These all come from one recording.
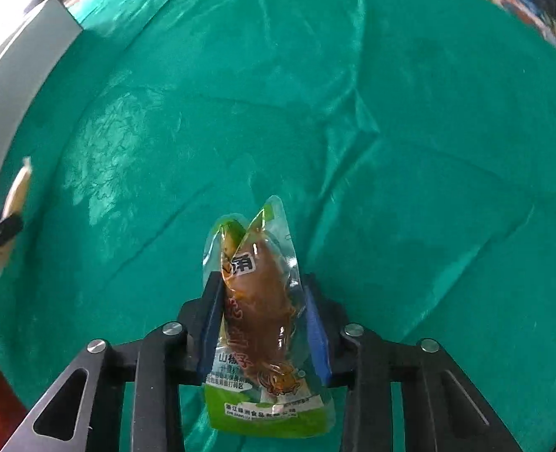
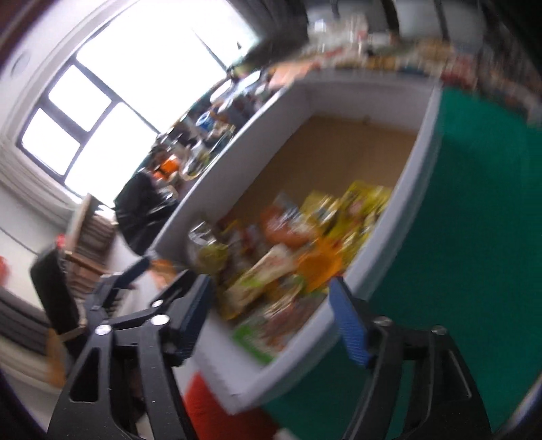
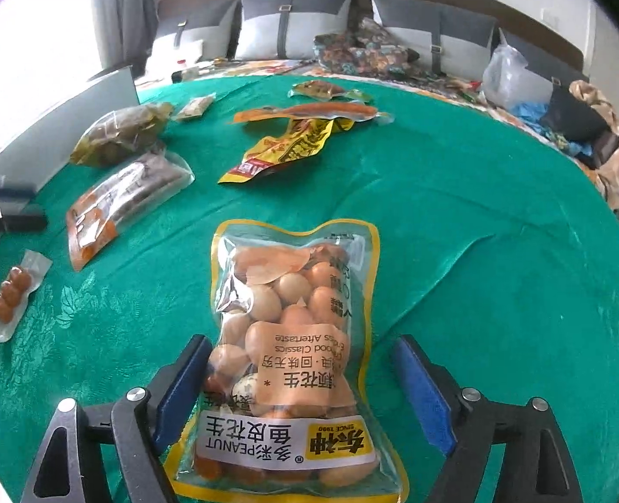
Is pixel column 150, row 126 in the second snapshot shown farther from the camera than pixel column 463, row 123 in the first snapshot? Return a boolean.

true

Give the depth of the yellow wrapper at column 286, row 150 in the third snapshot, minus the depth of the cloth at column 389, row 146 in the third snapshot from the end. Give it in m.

0.043 m

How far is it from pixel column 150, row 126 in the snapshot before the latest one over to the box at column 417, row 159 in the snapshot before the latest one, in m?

2.969 m

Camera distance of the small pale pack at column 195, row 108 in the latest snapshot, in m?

0.292 m

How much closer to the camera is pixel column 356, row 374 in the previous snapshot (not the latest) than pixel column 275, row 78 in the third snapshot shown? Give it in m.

0.251 m

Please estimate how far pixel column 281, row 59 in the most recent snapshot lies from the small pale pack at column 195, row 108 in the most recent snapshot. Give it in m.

0.949 m

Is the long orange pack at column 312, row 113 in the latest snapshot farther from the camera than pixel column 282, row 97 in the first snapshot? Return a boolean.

true

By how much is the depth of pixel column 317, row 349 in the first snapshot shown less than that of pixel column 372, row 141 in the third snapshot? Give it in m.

0.158 m

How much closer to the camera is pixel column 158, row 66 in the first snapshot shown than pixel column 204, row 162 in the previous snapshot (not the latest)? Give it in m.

0.454 m

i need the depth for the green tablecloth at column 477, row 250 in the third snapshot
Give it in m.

0.149 m

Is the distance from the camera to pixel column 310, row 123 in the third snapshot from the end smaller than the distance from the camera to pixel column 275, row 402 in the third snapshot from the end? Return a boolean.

false

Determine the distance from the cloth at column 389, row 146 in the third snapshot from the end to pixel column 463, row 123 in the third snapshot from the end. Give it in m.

0.077 m

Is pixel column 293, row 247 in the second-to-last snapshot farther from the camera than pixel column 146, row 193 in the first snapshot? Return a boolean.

true

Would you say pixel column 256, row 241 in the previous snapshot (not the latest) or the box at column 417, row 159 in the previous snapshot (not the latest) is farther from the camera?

pixel column 256, row 241 in the previous snapshot (not the latest)

